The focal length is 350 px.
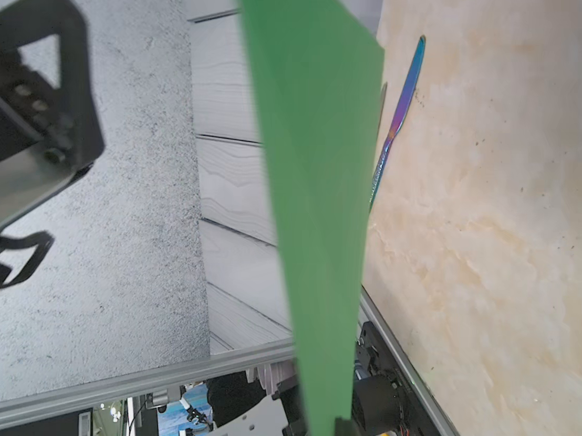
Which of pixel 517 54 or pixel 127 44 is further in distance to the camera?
pixel 127 44

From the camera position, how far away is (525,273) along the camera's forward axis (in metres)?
0.252

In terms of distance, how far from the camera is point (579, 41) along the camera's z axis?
0.678 feet

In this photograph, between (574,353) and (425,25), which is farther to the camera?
(425,25)

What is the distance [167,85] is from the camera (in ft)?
1.544

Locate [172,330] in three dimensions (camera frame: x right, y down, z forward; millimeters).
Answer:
(-211, 194, 678)

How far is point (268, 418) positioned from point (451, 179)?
29.3 cm

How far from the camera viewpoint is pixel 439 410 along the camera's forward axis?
37.0 centimetres

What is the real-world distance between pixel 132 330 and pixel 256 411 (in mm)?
360

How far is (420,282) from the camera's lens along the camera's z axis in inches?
14.94

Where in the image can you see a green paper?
(313, 139)

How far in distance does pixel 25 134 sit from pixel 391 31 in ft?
1.212

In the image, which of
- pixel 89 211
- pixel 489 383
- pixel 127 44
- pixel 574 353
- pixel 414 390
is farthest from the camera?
pixel 89 211

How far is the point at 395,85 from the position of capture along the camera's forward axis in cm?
40.2

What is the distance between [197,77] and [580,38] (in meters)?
0.407

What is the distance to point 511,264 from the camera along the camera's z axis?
26.4 cm

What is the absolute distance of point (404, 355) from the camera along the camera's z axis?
0.424m

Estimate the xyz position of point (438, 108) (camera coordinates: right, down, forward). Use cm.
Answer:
(14.8, -10.0, 33.5)
